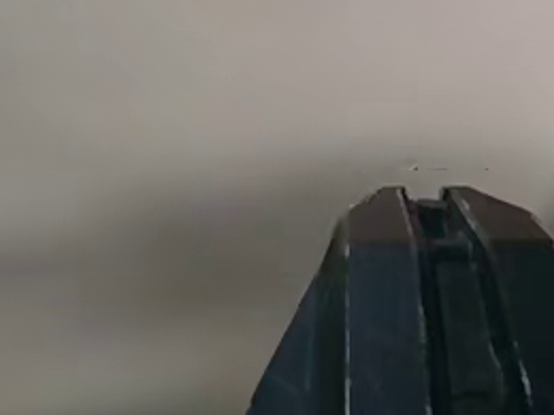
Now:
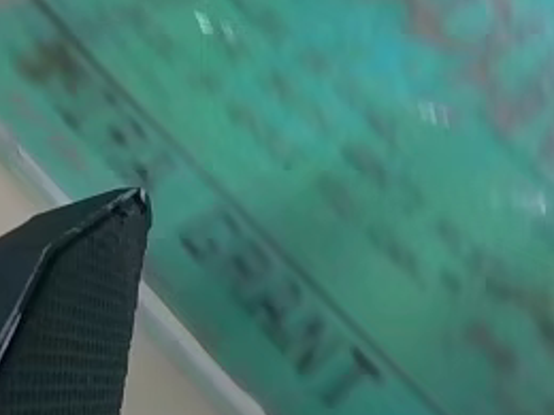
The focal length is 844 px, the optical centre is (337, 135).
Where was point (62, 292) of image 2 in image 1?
on the gripper
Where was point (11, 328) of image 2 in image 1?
on the gripper
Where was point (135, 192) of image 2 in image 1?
on the gripper
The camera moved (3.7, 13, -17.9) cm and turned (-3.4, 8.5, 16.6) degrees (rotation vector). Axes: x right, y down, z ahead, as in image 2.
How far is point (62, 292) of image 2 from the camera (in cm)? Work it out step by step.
In image 1: it moves with the camera, so can't triangulate
Depth by eye ≈ 7.7 cm
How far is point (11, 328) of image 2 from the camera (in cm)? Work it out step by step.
In image 1: it moves with the camera, so can't triangulate
Depth by eye ≈ 6.7 cm
